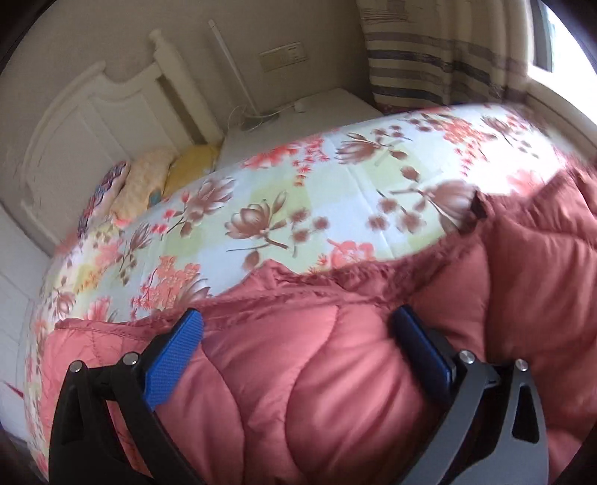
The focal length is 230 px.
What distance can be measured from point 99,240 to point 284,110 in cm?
75.9

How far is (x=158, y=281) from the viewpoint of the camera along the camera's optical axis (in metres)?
0.210

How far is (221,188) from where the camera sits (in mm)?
267

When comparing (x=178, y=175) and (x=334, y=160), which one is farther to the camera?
(x=178, y=175)

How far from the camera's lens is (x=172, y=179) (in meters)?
0.747

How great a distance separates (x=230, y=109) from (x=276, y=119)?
0.233 metres

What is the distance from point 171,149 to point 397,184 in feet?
3.238

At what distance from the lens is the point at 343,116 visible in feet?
2.010

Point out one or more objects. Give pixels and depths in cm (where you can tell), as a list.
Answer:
- bed (298,209): 20.3 cm
- pink quilted coat (335,391)

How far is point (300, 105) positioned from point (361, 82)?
1.167ft

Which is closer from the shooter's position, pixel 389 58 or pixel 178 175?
pixel 389 58

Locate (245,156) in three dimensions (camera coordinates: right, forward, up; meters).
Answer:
(-0.155, 0.643, 0.263)

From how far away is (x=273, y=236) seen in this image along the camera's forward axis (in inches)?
7.62

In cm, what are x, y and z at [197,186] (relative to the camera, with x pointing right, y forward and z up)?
(-14.0, 29.5, 8.2)

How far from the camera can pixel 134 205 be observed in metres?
0.620

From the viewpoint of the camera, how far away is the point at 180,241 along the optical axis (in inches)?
9.24

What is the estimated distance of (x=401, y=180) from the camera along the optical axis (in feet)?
0.612

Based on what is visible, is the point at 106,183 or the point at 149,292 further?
the point at 106,183
